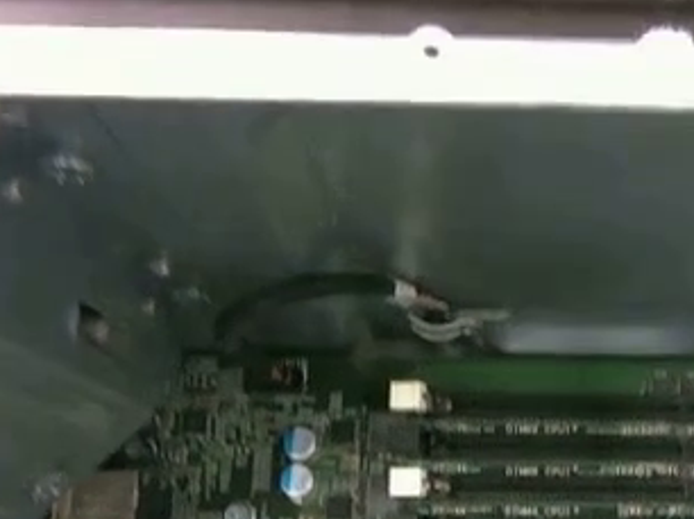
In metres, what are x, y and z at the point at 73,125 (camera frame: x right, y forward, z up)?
(-0.033, 0.118, 0.016)

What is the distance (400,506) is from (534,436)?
3.9 cm

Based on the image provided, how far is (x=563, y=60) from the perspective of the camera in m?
0.09

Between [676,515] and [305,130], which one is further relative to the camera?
[676,515]

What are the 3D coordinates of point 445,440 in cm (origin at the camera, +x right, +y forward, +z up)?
(2.4, 21.9, -4.5)

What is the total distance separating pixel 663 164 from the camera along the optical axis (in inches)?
5.06

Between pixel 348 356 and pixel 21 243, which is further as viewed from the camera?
pixel 348 356

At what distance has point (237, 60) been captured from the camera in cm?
9.0

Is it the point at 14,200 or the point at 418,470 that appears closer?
the point at 14,200

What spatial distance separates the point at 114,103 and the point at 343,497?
148 mm

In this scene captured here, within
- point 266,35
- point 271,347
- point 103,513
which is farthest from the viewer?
point 271,347

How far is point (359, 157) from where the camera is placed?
0.438ft

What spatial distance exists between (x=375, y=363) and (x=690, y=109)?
0.15 metres

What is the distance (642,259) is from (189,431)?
0.12 m

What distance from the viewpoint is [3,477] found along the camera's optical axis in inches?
5.86

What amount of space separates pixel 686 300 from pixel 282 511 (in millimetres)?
109

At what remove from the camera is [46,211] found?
131 mm

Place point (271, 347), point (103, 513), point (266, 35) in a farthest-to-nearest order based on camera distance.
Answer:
point (271, 347), point (103, 513), point (266, 35)

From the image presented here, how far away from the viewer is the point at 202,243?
16.4 centimetres

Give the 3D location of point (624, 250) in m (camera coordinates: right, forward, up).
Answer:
(0.051, 0.163, 0.002)

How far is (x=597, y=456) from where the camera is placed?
216mm

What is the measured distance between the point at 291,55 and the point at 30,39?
0.03 meters

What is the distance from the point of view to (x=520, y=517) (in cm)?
21.3
